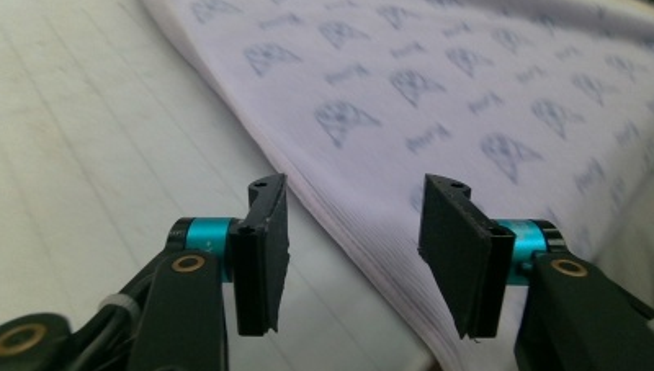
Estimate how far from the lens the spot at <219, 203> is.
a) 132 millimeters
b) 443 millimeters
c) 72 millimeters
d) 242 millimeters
a)
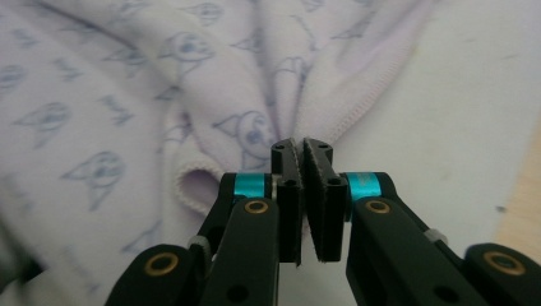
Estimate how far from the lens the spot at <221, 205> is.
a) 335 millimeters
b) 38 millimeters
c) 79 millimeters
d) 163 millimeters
c)
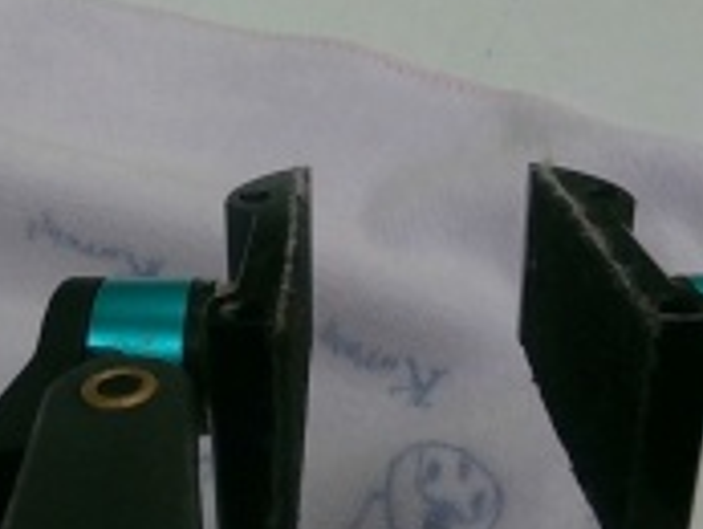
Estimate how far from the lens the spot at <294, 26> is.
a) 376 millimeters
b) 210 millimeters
b)
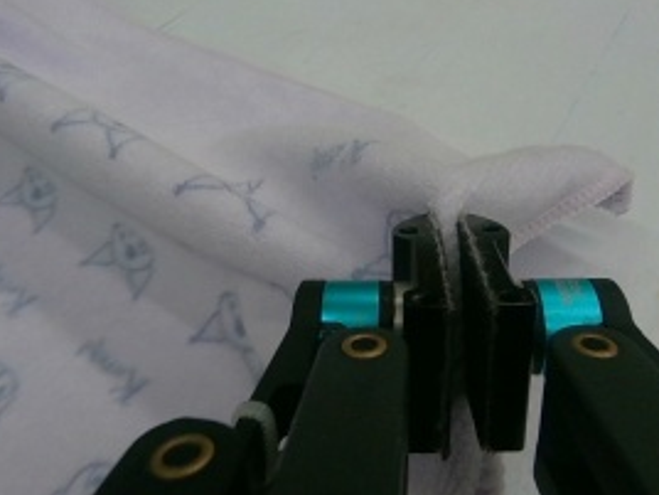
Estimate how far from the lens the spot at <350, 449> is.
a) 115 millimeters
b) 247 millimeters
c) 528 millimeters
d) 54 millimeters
d)
